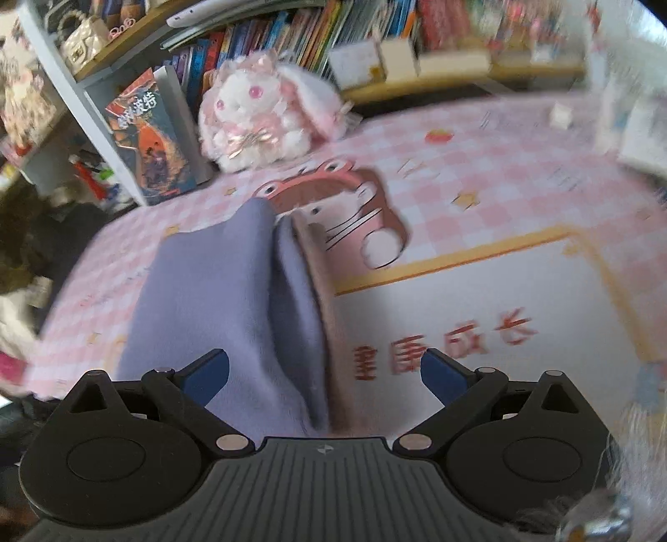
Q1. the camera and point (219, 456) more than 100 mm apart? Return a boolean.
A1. False

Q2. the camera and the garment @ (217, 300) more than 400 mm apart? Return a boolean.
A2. False

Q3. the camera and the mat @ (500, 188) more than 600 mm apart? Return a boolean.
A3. False

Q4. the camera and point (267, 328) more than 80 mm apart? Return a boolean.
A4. True

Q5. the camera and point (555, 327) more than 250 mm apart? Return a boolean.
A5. False

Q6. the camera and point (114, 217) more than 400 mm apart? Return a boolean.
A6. True

